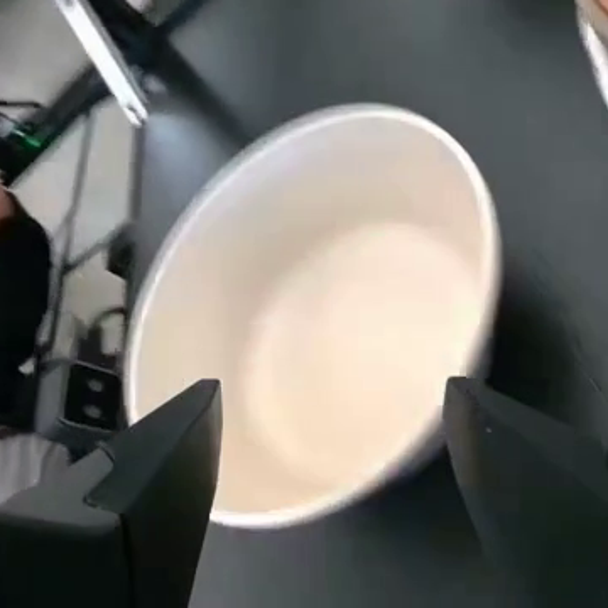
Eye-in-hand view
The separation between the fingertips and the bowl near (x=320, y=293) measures 7.1 in.
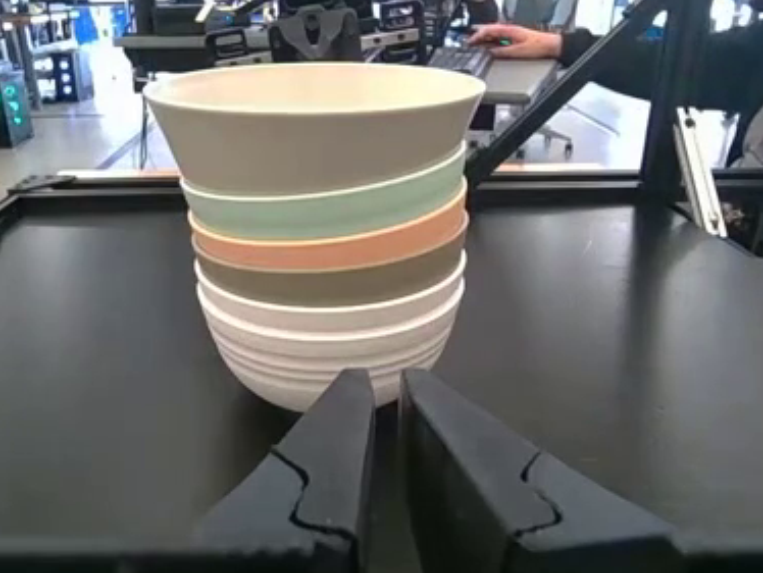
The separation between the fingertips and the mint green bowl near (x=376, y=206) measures 7.9 in.
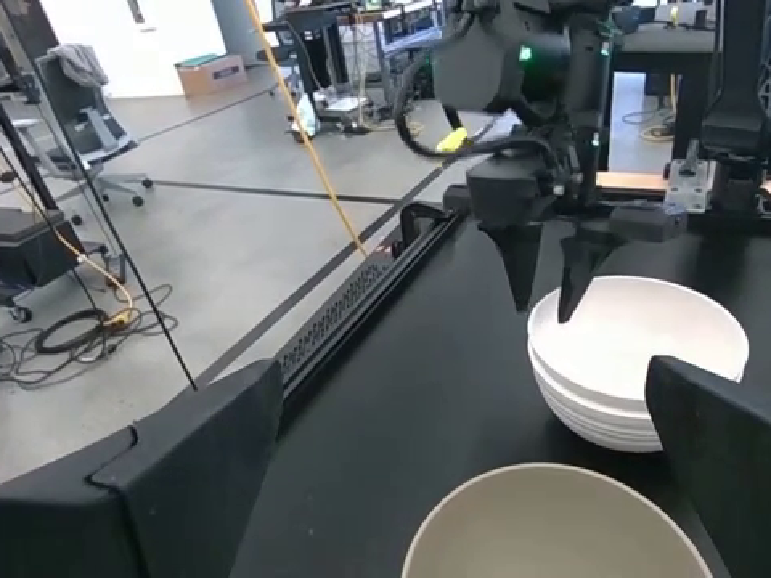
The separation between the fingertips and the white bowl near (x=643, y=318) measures 13.9 in.
